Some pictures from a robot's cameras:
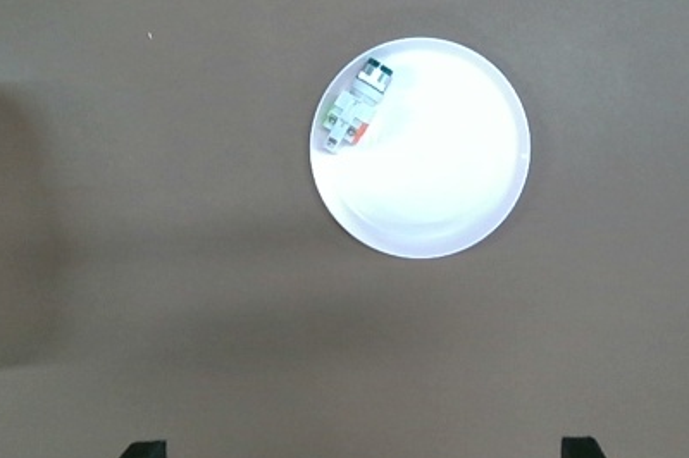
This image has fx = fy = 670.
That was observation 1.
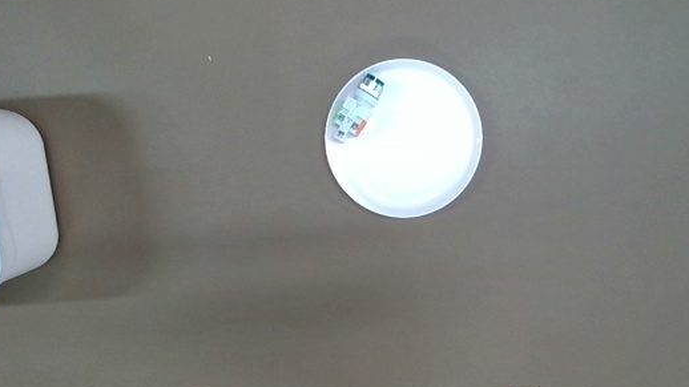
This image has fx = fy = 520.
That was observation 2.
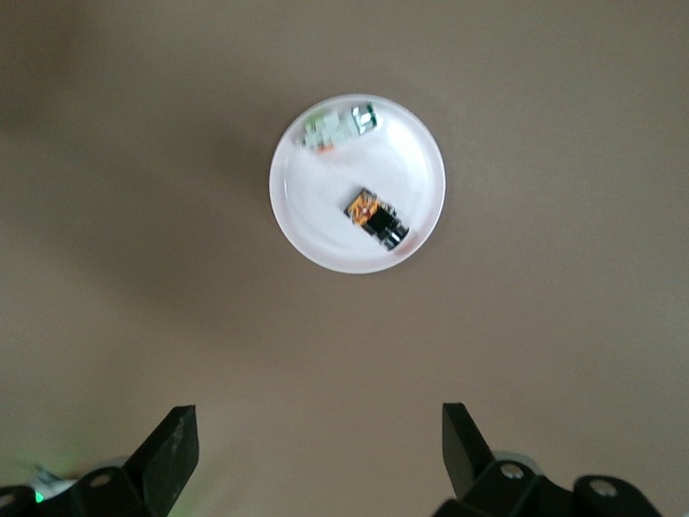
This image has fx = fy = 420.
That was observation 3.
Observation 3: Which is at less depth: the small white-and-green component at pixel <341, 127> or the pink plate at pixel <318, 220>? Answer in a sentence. Comparing how far the small white-and-green component at pixel <341, 127> and the pink plate at pixel <318, 220> are from the camera, the nearer is the small white-and-green component.
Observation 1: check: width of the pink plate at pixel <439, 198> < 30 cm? yep
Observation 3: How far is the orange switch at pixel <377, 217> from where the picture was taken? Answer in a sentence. The depth of the orange switch at pixel <377, 217> is 43.4 cm.
